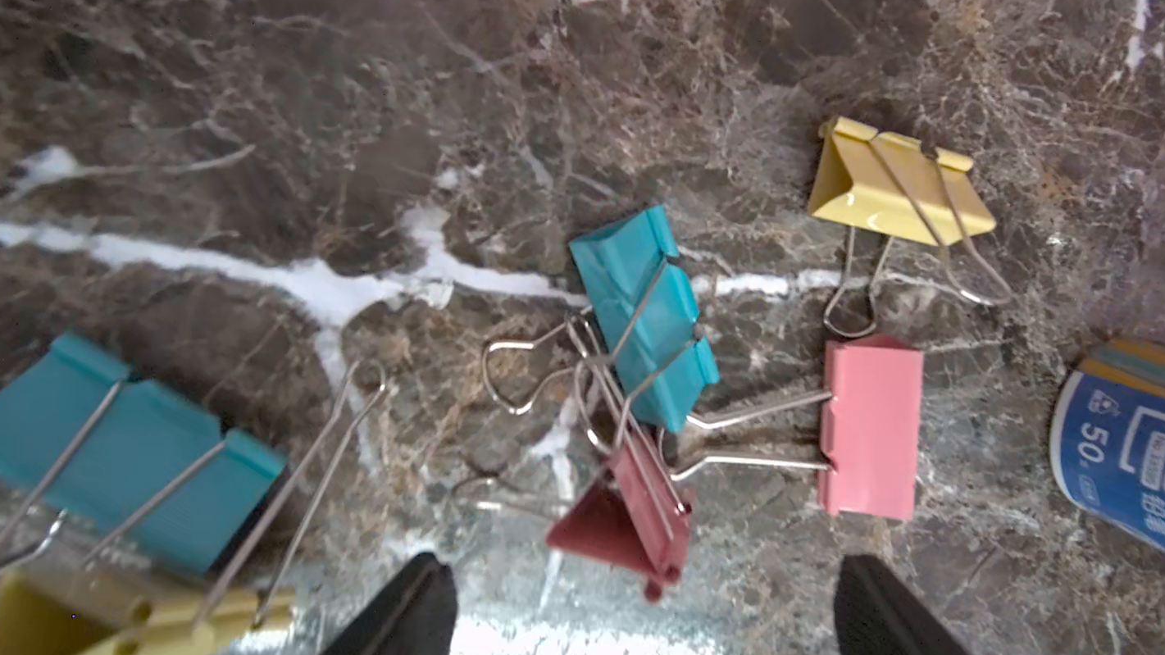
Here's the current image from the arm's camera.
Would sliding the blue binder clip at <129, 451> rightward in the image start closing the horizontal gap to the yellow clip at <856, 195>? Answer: yes
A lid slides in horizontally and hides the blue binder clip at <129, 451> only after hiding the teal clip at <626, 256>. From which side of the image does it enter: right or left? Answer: right
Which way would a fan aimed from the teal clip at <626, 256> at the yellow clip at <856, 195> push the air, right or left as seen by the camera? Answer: right
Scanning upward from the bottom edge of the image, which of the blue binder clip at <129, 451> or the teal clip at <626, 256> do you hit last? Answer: the teal clip
